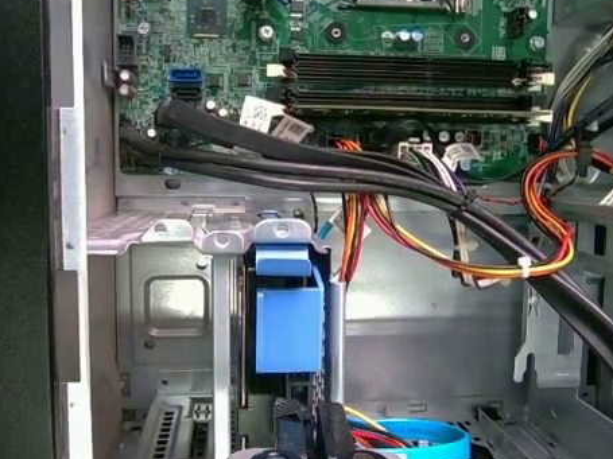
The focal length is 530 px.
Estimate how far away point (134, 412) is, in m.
0.311
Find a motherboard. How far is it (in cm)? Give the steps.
Pixel: (377, 10)
Edges: (116, 30), (546, 30)
Size in the image = 546 − 116 = 430 px
True size ≈ 24.5 cm
Depth = focal length × true size / size in the image = 530 × 24.5 / 430 = 30.2 cm
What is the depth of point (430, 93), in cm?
29.9
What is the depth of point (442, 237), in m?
0.329
